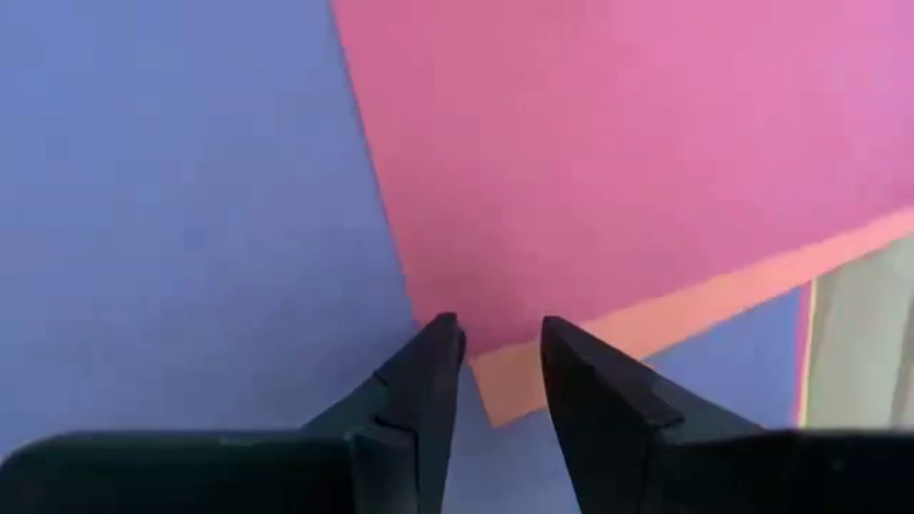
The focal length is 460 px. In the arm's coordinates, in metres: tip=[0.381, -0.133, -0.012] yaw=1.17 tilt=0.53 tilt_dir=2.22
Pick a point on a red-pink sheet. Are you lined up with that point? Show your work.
Red-pink sheet: at (626, 143)
Where the gripper would land: (487, 339)
Offset right in the image ≈ 0.038 m
Offset up in the image ≈ 0.054 m
Image right, in the arm's axes = (cos(yaw), sin(yaw)) = (cos(1.17), sin(1.17)) = (0.390, 0.921)
Image up, in the arm's axes = (-sin(yaw), cos(yaw)) = (-0.921, 0.390)
Move = offset right × image right + offset up × image up = 0.038 × (0.390, 0.921) + 0.054 × (-0.921, 0.390) = (-0.035, 0.056) m
Goal = tip + move = (0.381, -0.133) + (-0.035, 0.056) = (0.346, -0.077) m
Length of the move = √((-0.035)² + 0.056²) = 0.066 m
Lined up (within 0.02 m)? 0.066 ≥ 0.02, so no
